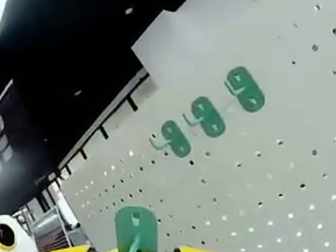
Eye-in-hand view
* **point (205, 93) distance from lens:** 10 inches
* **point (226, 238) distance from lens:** 11 inches
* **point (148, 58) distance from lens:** 123 inches
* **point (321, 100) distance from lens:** 7 inches
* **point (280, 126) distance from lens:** 9 inches
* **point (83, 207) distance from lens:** 18 inches
